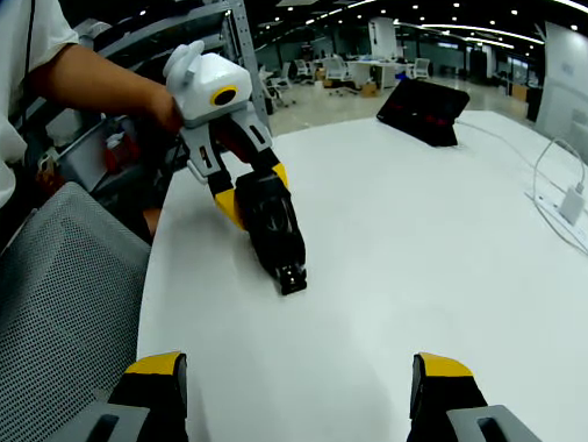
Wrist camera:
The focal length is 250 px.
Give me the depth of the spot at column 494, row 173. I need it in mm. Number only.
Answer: 330
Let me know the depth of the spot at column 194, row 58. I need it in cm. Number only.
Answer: 18.6
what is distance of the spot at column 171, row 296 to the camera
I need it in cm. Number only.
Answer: 23.2
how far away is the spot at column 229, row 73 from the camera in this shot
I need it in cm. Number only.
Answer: 19.6
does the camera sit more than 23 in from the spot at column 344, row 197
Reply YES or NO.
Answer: NO.
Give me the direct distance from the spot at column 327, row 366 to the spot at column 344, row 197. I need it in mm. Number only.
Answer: 221
